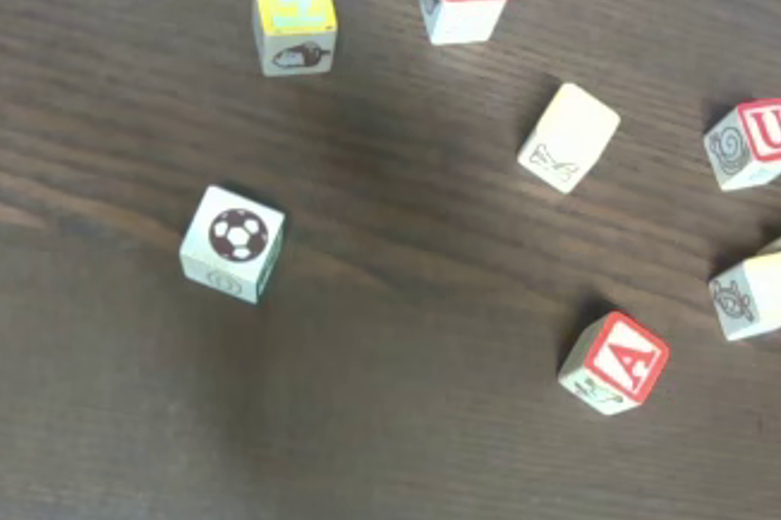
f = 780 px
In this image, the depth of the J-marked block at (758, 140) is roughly 14.0 in.
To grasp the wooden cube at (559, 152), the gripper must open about 1.1 in.
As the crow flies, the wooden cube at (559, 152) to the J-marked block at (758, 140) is 3.8 in.
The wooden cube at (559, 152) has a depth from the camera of 13.3 in.
